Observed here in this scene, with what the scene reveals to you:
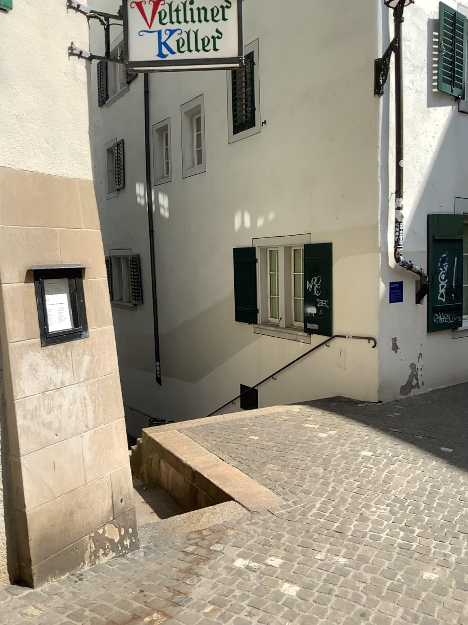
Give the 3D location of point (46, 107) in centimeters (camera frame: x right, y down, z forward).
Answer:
(-105, -113, 290)

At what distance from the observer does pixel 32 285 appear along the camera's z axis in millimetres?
2824

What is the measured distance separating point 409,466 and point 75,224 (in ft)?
11.4

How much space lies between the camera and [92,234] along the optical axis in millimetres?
3203

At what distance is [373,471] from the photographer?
4.52m

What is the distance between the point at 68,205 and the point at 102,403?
47.7 inches

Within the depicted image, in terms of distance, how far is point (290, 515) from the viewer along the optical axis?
3.83 meters

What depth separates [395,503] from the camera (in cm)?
391

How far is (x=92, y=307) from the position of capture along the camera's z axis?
319cm

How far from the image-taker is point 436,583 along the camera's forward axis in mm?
2936

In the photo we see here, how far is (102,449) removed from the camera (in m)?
3.21

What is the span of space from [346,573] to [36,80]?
129 inches

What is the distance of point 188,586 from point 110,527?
64 cm

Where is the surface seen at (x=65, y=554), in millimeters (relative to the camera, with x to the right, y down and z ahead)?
(-972, 1397, 2990)

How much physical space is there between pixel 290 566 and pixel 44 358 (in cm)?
188

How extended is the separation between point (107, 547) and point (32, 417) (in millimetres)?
1007

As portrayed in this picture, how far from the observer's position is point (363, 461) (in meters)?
4.76

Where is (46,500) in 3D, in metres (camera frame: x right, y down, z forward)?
(-1.04, 1.04, 2.87)
